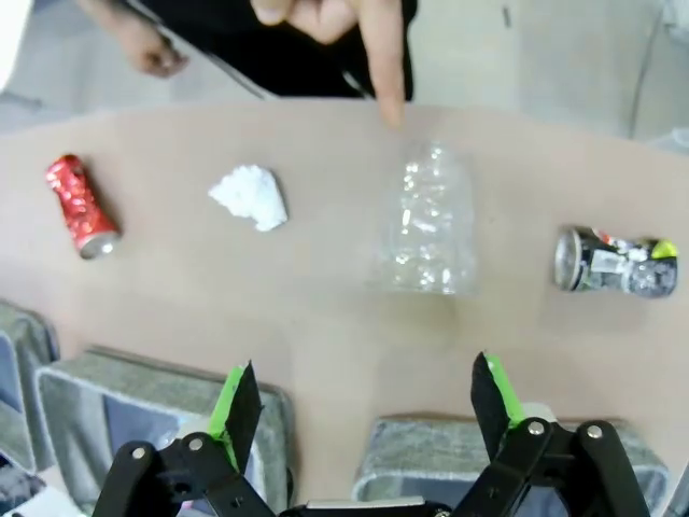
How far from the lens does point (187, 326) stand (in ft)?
1.260

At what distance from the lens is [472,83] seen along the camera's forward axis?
108.8 cm

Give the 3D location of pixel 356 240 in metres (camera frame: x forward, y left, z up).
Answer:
(0.343, -0.013, 0.024)

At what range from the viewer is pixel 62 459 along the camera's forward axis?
0.358 m

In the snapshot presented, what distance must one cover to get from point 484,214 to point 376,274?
10.7cm

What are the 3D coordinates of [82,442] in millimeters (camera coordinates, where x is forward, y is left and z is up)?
(396, 335, -223)

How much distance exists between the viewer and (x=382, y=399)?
1.142 feet

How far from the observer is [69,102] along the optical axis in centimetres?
144.7

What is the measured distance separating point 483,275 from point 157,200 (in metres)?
0.329

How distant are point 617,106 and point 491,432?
1.352 metres

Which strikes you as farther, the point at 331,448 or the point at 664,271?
the point at 331,448

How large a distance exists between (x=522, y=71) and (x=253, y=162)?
3.580ft

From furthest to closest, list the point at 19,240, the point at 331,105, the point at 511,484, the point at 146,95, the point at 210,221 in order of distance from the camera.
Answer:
the point at 146,95 > the point at 19,240 > the point at 210,221 > the point at 331,105 > the point at 511,484

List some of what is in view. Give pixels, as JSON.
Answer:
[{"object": "clear bottle", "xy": [433, 220]}]

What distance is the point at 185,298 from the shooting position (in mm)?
382

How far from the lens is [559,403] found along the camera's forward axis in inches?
12.37

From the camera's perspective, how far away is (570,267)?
0.274 meters

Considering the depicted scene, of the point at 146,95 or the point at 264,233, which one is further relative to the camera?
the point at 146,95
